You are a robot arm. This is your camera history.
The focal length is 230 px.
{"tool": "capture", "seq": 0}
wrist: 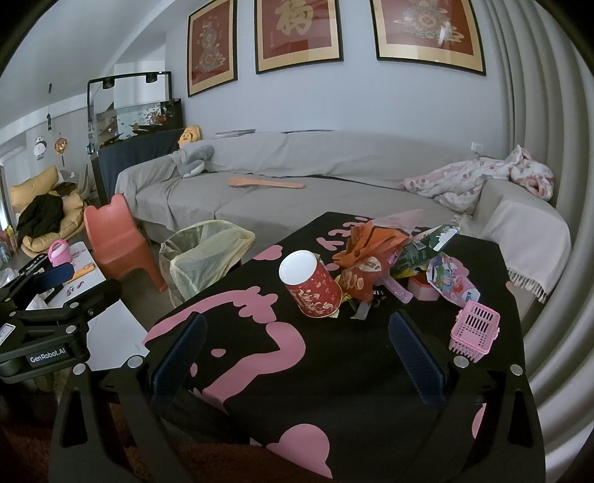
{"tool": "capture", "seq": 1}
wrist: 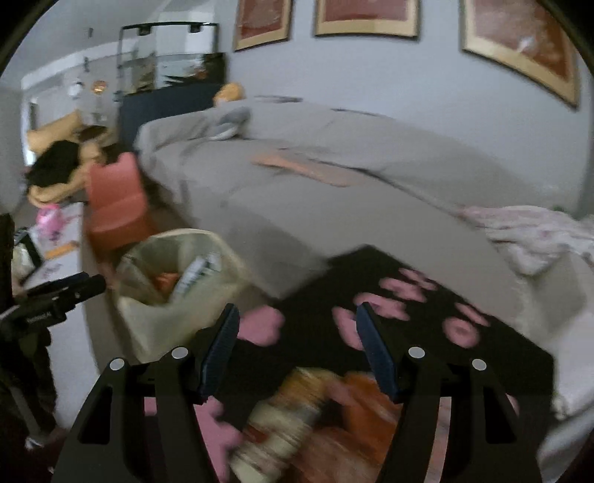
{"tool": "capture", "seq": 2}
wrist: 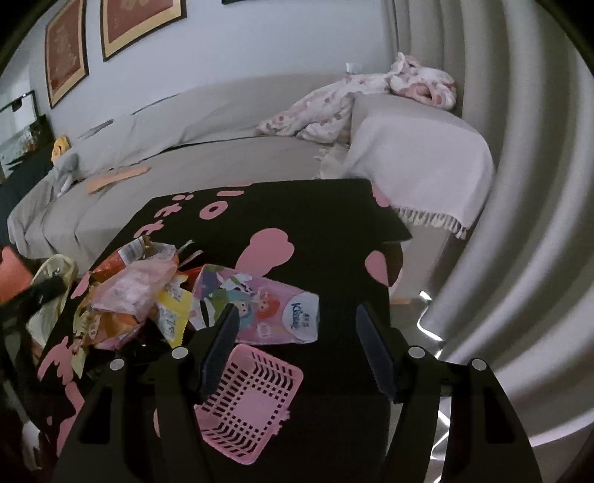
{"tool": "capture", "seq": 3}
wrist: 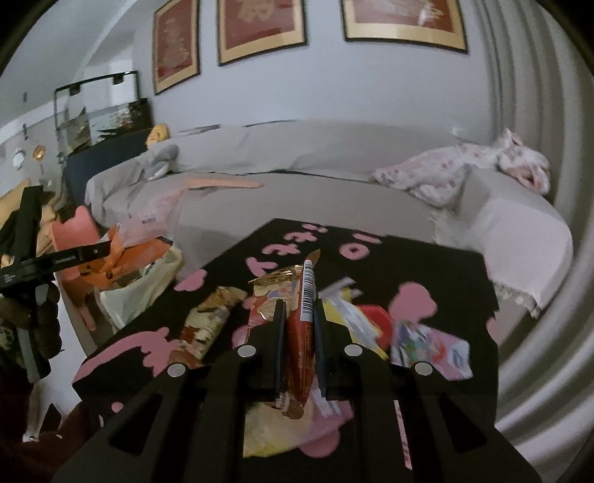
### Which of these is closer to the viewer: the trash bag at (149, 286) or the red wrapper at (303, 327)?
the red wrapper

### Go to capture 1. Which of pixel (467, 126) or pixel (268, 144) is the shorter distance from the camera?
pixel (467, 126)

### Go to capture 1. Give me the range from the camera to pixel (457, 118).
roughly 2.5 ft

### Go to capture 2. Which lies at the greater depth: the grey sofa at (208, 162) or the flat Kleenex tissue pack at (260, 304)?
the grey sofa

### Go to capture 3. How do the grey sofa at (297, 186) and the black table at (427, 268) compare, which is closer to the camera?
the black table

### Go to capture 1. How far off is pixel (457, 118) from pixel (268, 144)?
roughly 3.5 ft

